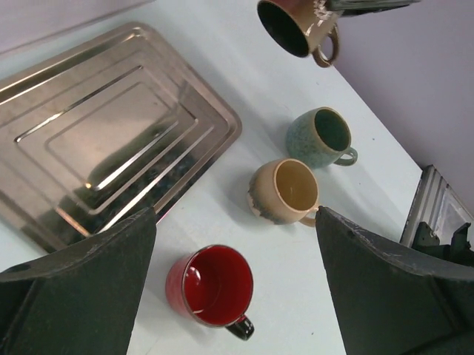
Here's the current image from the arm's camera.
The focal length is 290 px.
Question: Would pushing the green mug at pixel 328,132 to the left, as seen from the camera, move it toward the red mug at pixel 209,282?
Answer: Yes.

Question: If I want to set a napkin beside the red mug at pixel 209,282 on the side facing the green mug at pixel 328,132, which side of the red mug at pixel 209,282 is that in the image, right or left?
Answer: Right.

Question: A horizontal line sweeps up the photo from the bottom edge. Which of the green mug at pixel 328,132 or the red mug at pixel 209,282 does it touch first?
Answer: The red mug.

